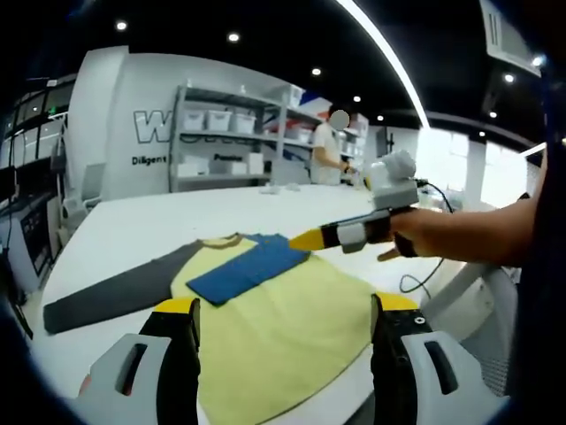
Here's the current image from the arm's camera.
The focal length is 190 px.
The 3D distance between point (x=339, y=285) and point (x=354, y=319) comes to 9.4 centimeters.
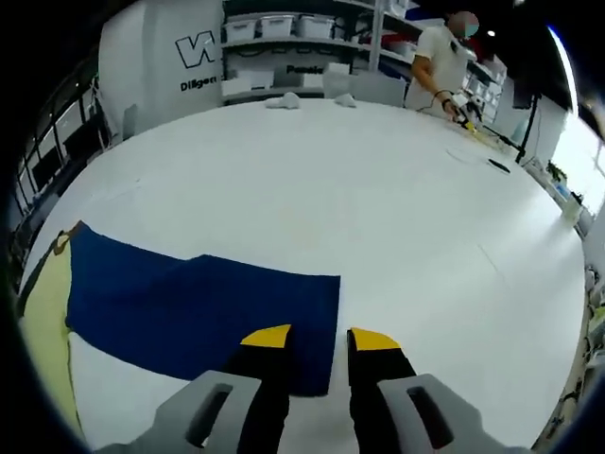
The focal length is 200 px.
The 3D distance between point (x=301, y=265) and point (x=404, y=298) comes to 8.5 centimeters.
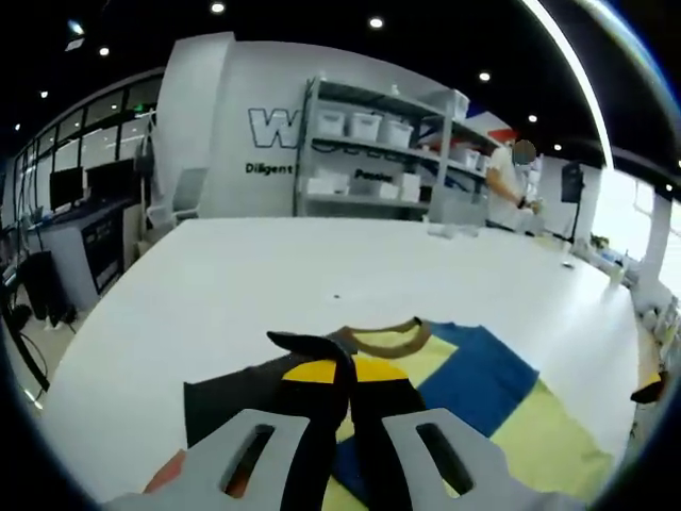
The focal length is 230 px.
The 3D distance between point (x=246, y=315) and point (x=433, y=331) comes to 28.3 centimeters.
